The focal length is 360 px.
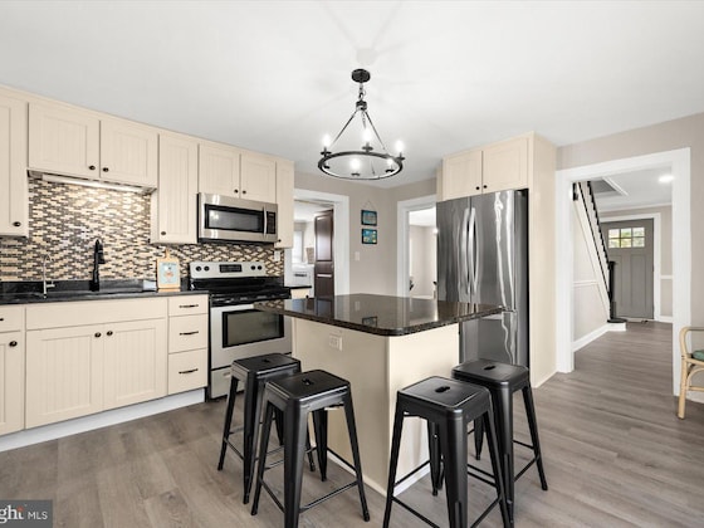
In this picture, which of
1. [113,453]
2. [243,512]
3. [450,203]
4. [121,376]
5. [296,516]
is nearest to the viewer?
[296,516]

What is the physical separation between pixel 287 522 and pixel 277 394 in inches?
18.2

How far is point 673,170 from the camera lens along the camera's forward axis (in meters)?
2.91

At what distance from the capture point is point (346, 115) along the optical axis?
2.83 m

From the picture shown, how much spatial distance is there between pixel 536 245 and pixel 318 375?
8.11 feet

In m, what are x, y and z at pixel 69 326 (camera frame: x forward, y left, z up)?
(2.50, 1.89, -0.42)

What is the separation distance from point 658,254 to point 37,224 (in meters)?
8.81

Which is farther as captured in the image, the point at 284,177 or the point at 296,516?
the point at 284,177

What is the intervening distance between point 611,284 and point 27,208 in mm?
8281

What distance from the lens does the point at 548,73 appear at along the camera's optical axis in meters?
2.17

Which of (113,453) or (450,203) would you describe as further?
(450,203)

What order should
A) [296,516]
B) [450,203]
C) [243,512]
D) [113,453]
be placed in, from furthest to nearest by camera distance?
[450,203] → [113,453] → [243,512] → [296,516]

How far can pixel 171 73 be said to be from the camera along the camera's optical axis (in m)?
2.28

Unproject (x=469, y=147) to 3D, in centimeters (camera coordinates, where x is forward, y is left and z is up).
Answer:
(356, -120, 118)

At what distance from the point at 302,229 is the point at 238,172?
21.1ft

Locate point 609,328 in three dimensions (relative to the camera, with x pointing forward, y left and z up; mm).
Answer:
(5703, -4273, -1073)

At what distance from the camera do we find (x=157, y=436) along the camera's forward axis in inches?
97.6

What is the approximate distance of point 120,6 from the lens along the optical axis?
1.71 meters

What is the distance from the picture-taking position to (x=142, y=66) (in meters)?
2.20

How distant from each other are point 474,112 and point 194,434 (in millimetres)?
3113

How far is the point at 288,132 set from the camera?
3.21 metres

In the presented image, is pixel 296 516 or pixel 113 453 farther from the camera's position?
pixel 113 453

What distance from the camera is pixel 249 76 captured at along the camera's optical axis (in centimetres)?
229
